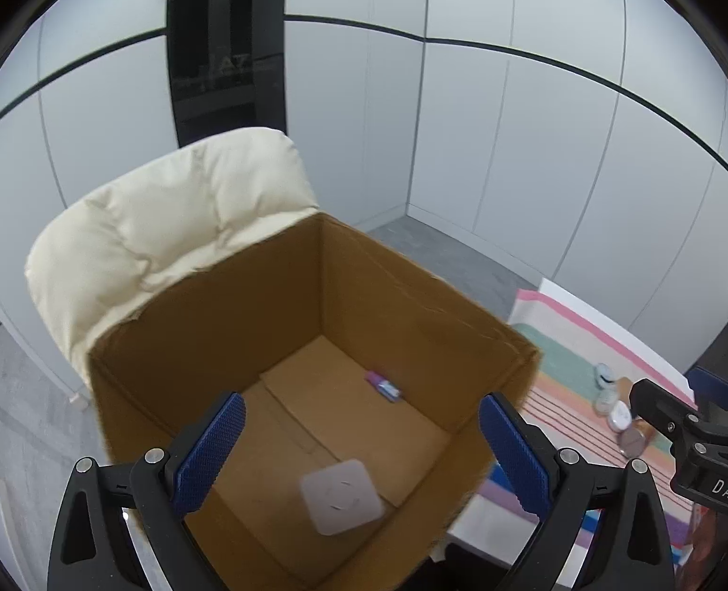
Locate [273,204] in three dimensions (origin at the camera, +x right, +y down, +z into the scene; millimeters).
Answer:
(-153, -156, 459)

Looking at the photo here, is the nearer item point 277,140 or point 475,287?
point 277,140

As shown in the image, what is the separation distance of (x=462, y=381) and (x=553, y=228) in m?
1.12

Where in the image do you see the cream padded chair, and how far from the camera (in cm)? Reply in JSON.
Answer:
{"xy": [174, 229], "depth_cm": 37.2}

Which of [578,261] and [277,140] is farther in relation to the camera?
[578,261]

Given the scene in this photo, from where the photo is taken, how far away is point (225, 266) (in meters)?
0.26

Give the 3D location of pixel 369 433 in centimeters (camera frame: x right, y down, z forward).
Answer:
(0.8, 18.1, 35.3)

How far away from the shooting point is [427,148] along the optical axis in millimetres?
1336

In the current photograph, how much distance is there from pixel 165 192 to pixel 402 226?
4.413ft

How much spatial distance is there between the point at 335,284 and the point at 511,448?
12.50 inches

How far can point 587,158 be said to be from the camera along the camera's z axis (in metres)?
0.79

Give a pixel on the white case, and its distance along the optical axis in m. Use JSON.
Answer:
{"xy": [339, 496], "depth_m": 0.263}

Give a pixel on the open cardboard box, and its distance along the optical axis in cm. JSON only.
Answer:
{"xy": [428, 324], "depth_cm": 29.3}

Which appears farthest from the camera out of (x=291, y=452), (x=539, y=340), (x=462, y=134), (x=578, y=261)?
(x=462, y=134)

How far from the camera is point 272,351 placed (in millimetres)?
385

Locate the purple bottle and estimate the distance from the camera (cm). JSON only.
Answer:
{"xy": [383, 386], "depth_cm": 39.4}

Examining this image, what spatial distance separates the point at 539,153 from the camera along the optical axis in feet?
3.09

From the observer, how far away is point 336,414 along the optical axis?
0.37 metres

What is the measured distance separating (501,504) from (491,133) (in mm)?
1320

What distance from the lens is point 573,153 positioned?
2.715 feet

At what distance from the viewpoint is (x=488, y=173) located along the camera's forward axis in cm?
117.4
